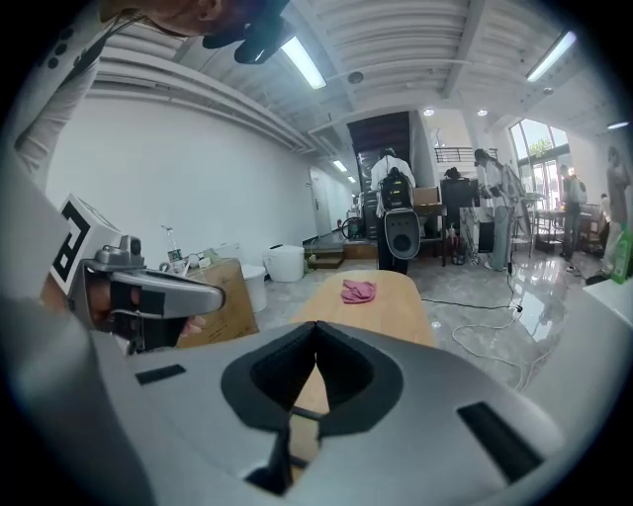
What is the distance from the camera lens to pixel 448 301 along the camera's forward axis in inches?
38.94

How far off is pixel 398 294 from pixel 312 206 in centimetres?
342.7

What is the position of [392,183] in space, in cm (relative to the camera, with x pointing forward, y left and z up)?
(128.3, -75.3, 66.3)

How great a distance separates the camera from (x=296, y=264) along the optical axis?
2026 mm

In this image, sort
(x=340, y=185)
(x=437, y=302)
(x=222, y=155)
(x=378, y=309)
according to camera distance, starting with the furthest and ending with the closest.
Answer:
1. (x=340, y=185)
2. (x=222, y=155)
3. (x=437, y=302)
4. (x=378, y=309)

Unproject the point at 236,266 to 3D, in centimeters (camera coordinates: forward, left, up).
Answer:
(95.5, 53.5, -10.4)

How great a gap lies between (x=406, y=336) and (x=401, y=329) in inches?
1.27

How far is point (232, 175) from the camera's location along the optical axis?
1711 mm

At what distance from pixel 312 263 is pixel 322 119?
2.706 m

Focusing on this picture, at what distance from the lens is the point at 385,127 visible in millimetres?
2273

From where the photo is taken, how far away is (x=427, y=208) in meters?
1.578

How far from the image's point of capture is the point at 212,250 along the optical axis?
102.2 cm

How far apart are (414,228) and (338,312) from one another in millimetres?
1134

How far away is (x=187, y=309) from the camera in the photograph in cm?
9.5

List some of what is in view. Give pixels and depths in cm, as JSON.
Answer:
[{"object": "pink cloth", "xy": [358, 290], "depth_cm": 64.8}]

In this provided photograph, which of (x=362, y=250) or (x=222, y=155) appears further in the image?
(x=362, y=250)

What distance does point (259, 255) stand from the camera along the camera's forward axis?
6.991 feet

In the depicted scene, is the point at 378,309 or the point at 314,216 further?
the point at 314,216
